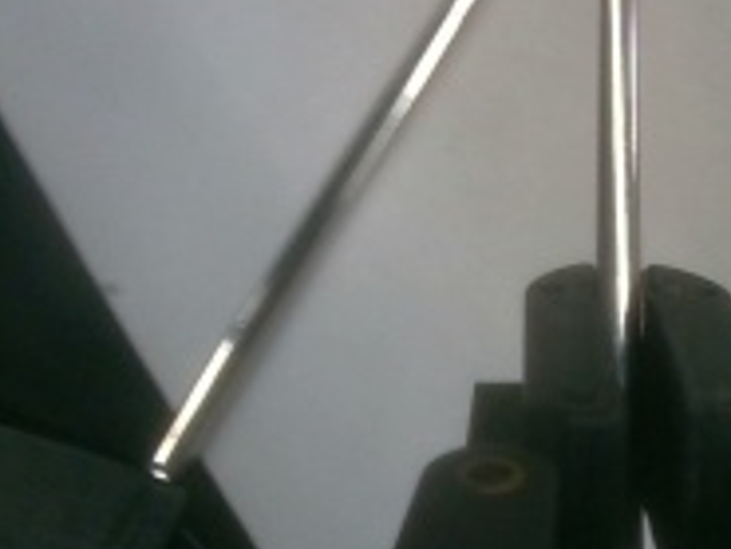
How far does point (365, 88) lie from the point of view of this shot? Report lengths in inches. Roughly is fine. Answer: ~7 in.
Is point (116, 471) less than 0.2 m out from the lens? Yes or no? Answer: No.
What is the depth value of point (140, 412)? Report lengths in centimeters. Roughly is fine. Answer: ~26 cm.
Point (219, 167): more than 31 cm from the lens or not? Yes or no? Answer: No.
